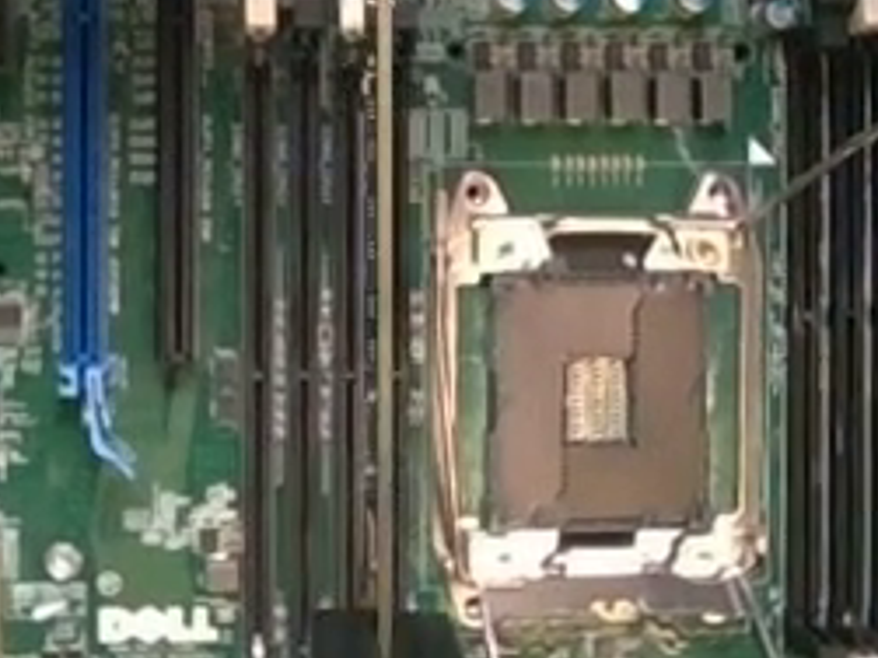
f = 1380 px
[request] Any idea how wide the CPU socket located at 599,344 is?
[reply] around 76 mm
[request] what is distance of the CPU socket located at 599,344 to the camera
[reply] around 316 mm
